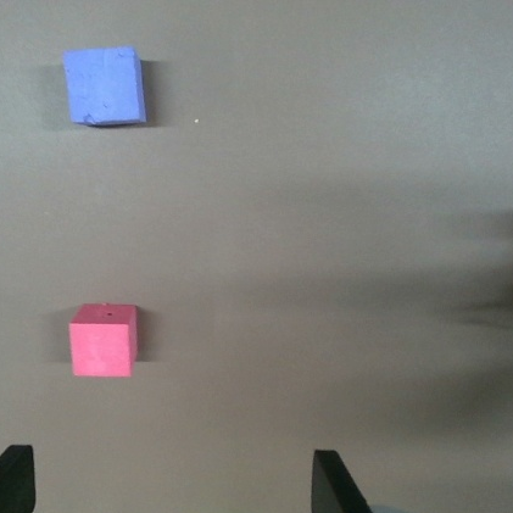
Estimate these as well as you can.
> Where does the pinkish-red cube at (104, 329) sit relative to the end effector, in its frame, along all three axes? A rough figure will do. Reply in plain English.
In gripper coordinates, the offset from the fingertips to the pinkish-red cube at (104, 329) is 0.09 m left, 0.00 m up and 0.31 m forward.
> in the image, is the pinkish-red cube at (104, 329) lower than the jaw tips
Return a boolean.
False.
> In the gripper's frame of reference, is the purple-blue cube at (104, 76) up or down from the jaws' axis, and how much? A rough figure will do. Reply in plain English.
The TCP, moving up or down in the gripper frame to center on the purple-blue cube at (104, 76), needs to go 0.23 m up.
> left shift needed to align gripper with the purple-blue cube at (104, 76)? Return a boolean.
true
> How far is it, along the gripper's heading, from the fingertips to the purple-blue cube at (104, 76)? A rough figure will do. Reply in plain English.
For the fingertips to be even with the purple-blue cube at (104, 76), the arm must advance 0.26 m.
